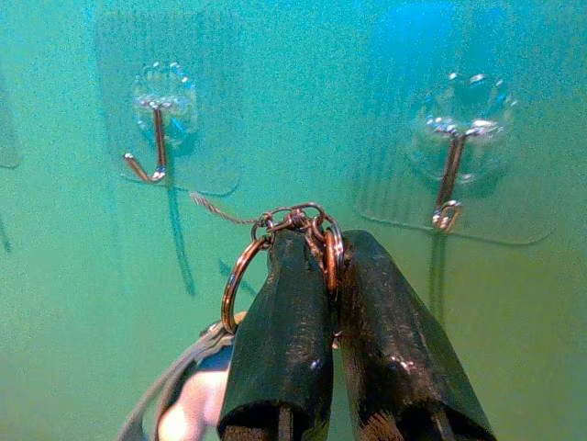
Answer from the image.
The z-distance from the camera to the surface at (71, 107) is 15 centimeters.
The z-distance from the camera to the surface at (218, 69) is 13 centimeters.
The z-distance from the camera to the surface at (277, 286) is 7 centimeters.
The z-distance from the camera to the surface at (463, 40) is 10 centimeters.
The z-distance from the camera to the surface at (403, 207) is 12 centimeters.
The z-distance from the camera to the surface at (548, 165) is 10 centimeters.
